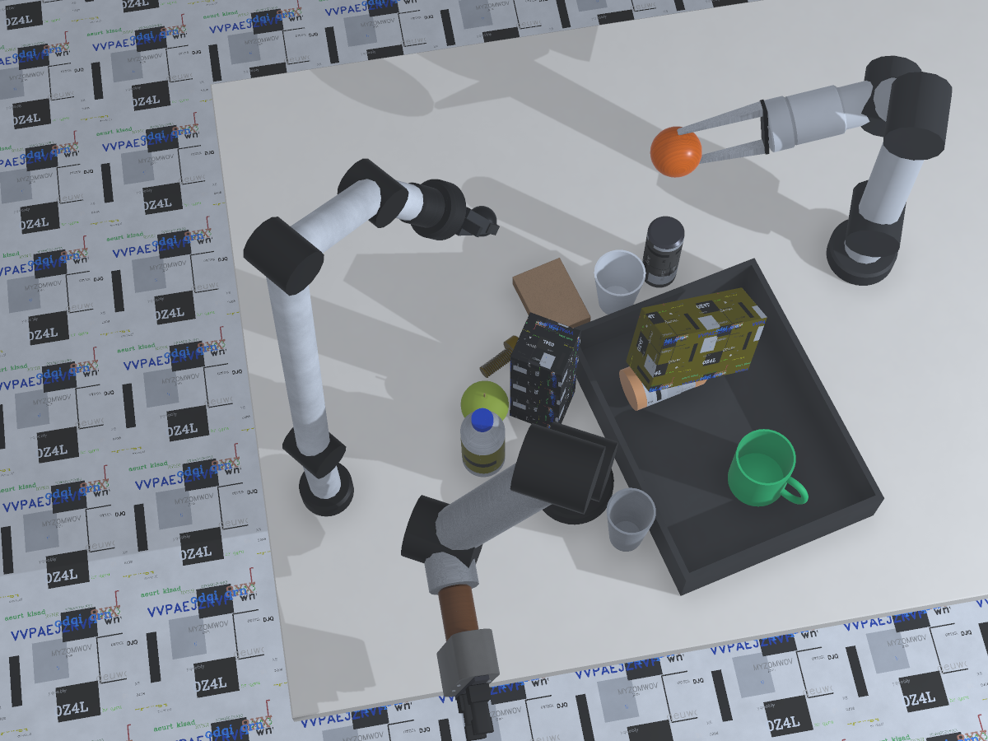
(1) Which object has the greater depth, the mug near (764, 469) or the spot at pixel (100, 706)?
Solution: The spot at pixel (100, 706)
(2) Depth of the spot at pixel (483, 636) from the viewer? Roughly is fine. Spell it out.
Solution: Two hundred six centimetres
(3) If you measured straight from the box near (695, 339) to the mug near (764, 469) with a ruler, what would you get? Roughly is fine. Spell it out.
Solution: Twenty-four centimetres
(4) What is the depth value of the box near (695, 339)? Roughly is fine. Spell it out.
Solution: Two hundred twenty-four centimetres
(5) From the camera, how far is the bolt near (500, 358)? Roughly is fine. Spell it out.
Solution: Two hundred thirty-nine centimetres
